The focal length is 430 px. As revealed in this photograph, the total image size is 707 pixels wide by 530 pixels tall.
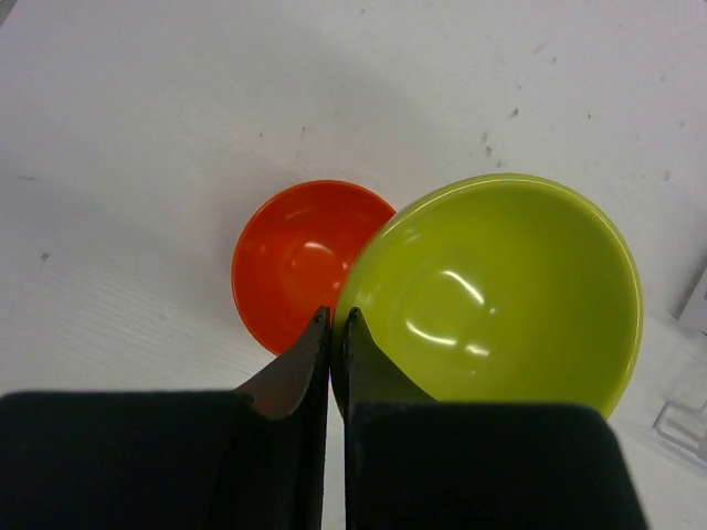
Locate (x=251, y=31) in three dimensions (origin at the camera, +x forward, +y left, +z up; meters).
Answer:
(0.282, 0.072, 0.157)

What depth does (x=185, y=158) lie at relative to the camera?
0.918 feet

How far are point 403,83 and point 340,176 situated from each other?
0.082 m

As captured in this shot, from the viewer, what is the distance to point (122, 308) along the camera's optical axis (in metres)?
0.279

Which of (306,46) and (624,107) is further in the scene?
(624,107)

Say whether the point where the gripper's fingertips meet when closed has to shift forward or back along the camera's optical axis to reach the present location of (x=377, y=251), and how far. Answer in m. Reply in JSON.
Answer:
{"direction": "back", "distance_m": 0.021}

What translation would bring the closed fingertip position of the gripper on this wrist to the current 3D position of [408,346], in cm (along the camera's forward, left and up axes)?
(3.0, -2.8, -0.8)

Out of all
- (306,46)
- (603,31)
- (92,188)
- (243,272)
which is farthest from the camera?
(603,31)

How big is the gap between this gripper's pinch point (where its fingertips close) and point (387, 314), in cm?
3.0

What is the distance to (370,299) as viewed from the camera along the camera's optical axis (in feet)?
0.525

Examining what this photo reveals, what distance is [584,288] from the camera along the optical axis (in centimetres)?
15.8

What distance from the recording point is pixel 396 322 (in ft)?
0.573

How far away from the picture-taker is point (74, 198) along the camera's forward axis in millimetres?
266

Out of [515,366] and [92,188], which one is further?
[92,188]

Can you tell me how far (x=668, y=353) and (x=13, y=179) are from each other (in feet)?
1.767

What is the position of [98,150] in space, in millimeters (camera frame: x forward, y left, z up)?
(267, 164, 74)

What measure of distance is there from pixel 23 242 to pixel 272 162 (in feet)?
0.526

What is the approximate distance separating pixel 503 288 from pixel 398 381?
0.103 m

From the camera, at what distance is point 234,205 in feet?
0.952

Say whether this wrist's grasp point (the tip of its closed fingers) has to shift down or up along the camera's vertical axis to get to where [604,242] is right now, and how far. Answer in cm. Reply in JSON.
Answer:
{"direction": "up", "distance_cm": 3.3}

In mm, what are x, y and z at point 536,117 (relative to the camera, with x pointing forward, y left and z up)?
(340, -140, 120)

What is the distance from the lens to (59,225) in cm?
26.5

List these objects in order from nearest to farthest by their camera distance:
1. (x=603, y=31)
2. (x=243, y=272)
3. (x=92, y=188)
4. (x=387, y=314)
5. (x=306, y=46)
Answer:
(x=387, y=314) → (x=243, y=272) → (x=92, y=188) → (x=306, y=46) → (x=603, y=31)

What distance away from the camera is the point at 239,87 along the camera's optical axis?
28.4cm

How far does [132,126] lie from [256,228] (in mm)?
113

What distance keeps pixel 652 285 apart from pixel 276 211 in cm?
34.8

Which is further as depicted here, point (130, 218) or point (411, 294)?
point (130, 218)
